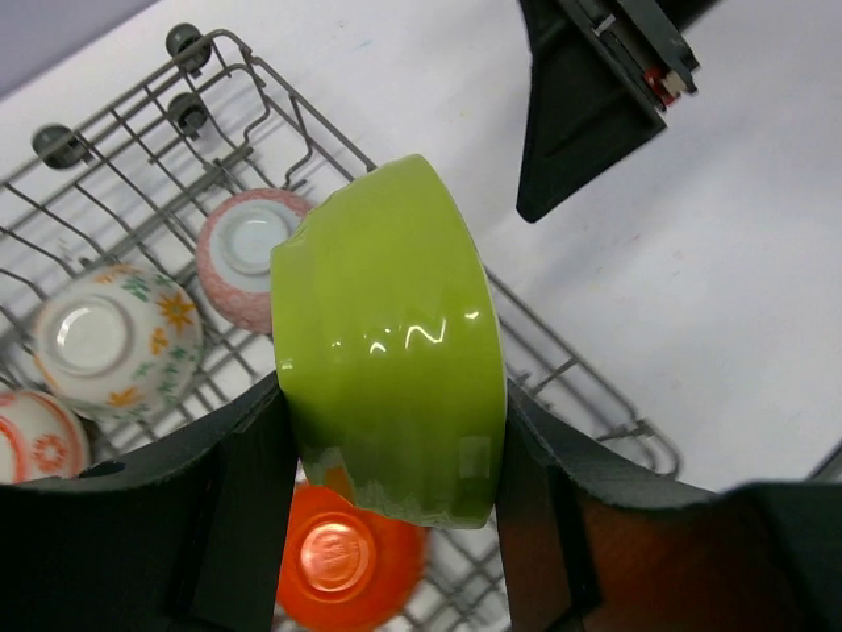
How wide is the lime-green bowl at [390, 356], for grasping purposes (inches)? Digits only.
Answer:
2.0
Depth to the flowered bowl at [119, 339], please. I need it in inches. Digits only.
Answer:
13.5
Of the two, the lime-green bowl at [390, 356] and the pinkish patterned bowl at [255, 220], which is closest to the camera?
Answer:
lime-green bowl
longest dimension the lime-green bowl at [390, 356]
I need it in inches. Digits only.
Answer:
3.6
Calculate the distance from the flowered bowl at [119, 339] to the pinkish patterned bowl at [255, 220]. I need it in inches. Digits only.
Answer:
4.8
